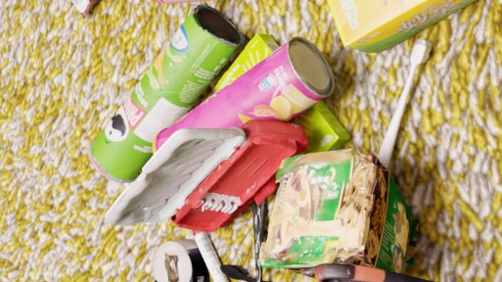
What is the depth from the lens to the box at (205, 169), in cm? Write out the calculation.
Edges: (106, 221), (304, 134)
True span parallel to the image plane ≈ 22.6 cm
Apparent span = √((304 − 106)² + (221 − 134)²) = 216 px
Focal length ≈ 900 px
Distance = focal length × true span / apparent span = 900 × 22.6 / 216 = 94.2 cm
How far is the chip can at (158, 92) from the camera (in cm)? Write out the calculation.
Edges: (225, 16), (101, 172)
True span parallel to the image plane ≈ 23.4 cm
Apparent span = √((225 − 101)² + (172 − 16)²) = 199 px
Distance = focal length × true span / apparent span = 900 × 23.4 / 199 = 105.8 cm
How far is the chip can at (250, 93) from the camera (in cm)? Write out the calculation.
Edges: (155, 147), (309, 42)
True span parallel to the image plane ≈ 19.7 cm
Apparent span = √((309 − 155)² + (147 − 42)²) = 186 px
Distance = focal length × true span / apparent span = 900 × 19.7 / 186 = 95.3 cm
